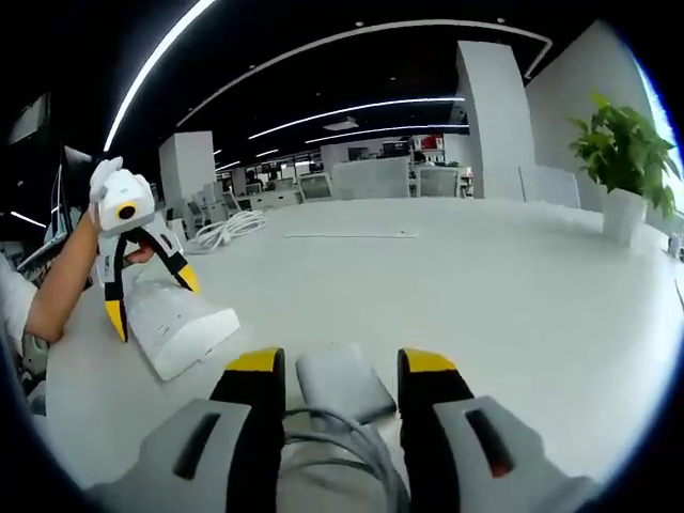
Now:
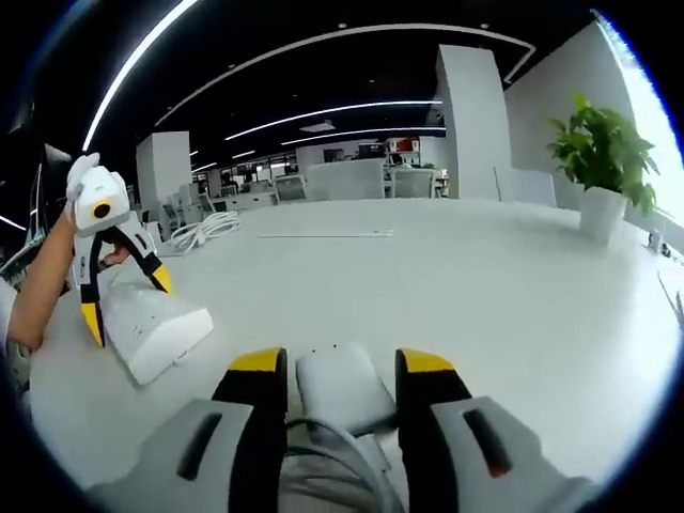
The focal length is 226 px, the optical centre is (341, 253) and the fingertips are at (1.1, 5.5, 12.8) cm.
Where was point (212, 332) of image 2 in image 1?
[237, 331]
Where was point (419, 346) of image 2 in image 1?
[422, 346]
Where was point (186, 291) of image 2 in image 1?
[211, 289]
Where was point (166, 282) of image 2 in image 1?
[192, 281]
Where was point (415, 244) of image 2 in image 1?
[438, 245]
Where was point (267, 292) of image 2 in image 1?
[292, 292]
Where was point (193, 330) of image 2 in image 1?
[219, 329]
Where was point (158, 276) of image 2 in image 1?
[184, 275]
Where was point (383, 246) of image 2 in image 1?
[403, 247]
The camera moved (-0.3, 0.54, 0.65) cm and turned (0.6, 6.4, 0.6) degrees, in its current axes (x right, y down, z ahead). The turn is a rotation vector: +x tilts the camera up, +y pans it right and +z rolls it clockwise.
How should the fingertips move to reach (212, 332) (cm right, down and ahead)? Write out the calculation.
Match in image 1: (237, 331)
Lens distortion: too large to triangulate
Estimated depth ≈ 16.9 cm
Right of the camera ≈ -11.6 cm
Down from the camera ≈ 7.1 cm
From the fingertips = (right, down, depth) - fingertips = (-11.6, 7.1, 16.9) - (1.1, 5.5, 12.8) = (-12.7, 1.6, 4.1) cm
Would the fingertips close on that exact spot? no
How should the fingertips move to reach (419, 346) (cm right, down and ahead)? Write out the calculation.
Match in image 1: (422, 346)
Lens distortion: too large to triangulate
Estimated depth ≈ 14.1 cm
Right of the camera ≈ 5.4 cm
Down from the camera ≈ 6.5 cm
From the fingertips = (right, down, depth) - fingertips = (5.4, 6.5, 14.1) - (1.1, 5.5, 12.8) = (4.3, 1.0, 1.3) cm
Would the fingertips close on that exact spot? maybe
